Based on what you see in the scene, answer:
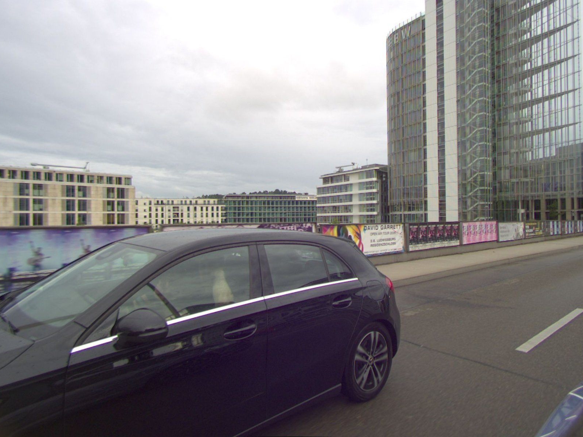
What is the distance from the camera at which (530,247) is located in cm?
1582

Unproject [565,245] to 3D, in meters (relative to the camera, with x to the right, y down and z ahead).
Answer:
(13.85, 1.25, 17.16)

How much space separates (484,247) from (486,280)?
7709mm

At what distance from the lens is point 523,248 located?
15.3 m

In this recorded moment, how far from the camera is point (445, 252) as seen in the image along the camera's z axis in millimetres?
13015

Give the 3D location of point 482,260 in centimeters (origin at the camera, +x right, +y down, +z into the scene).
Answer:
(619, 123, 1089)

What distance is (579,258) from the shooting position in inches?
509

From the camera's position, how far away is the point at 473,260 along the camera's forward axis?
1107cm

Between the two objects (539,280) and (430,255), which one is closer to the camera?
(539,280)

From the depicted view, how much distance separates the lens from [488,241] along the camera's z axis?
15667 millimetres

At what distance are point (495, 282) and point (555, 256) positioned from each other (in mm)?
7418

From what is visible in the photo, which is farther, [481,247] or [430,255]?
[481,247]

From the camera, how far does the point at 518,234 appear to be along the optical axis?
17.9 m

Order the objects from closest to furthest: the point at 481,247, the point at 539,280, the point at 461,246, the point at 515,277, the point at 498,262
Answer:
the point at 539,280 < the point at 515,277 < the point at 498,262 < the point at 461,246 < the point at 481,247

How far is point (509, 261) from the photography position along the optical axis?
12.1 metres

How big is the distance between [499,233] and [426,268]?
9249 millimetres

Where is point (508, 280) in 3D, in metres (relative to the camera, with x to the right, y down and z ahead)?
(5.40, 1.40, 8.42)

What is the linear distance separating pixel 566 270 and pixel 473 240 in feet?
14.9

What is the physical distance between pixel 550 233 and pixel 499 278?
56.3ft

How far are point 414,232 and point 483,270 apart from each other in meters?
2.24

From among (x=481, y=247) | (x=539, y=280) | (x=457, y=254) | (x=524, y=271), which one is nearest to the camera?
(x=539, y=280)

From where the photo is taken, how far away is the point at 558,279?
8636 mm
